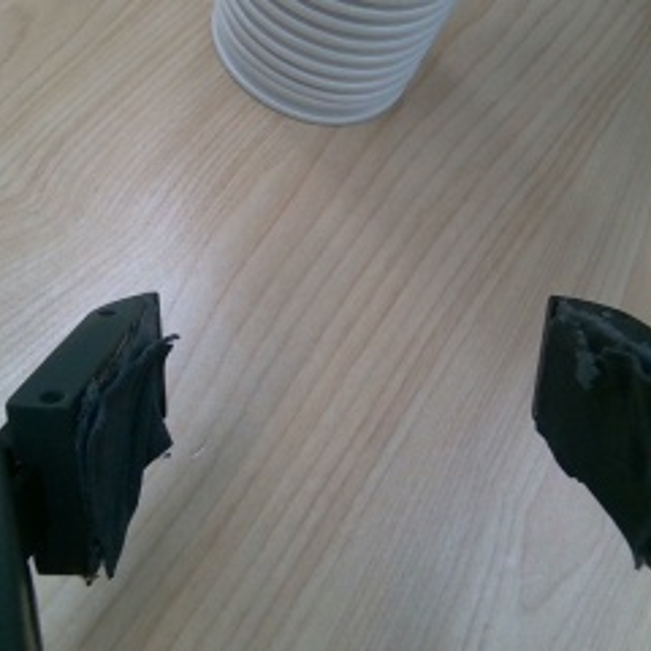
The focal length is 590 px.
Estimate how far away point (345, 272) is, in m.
0.179
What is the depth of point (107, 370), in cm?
7.8
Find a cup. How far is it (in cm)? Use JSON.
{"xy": [324, 58], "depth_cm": 17.2}
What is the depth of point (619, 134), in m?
0.229
